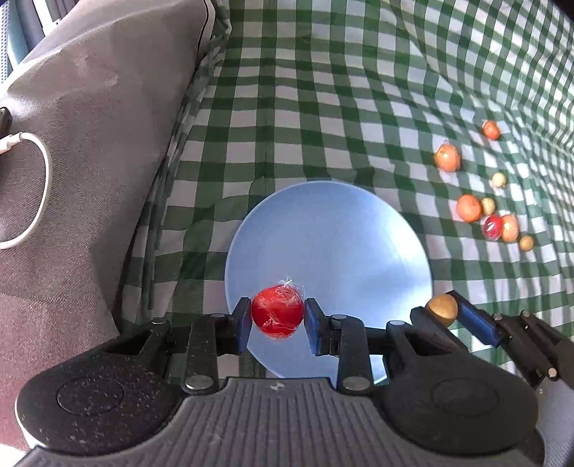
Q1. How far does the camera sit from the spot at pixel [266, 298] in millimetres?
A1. Approximately 136 millimeters

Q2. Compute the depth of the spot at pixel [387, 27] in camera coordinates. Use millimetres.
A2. Approximately 332 millimeters

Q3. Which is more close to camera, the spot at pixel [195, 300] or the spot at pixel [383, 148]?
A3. The spot at pixel [195, 300]

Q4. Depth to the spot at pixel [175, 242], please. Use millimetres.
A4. Approximately 237 millimeters

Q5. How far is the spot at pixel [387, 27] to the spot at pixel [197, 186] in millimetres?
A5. Approximately 429 millimeters

